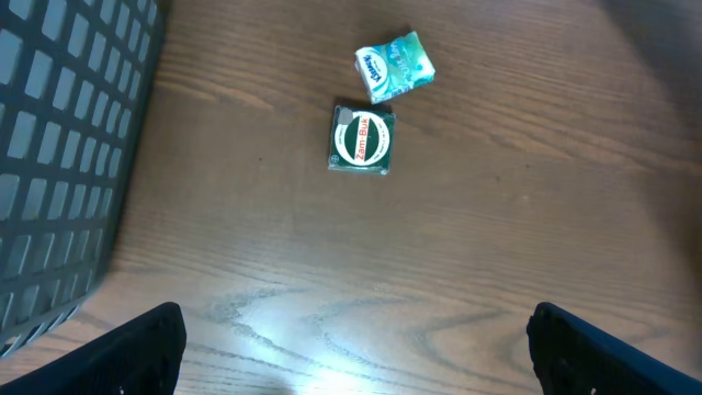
To move the teal packet @ (393, 65) onto the spot where the small green box @ (364, 126) is, which way and how far in camera left/right, up/down and forward/back? Use cm. No need to be exact. Use signs: + is right and up and forward.
Answer:
-3, -6, 0
Is the width of the teal packet under 9cm? Return a boolean.
Answer:
True
Does the small green box @ (364, 126) span more than 10cm in width? Return a boolean.
Answer:
False
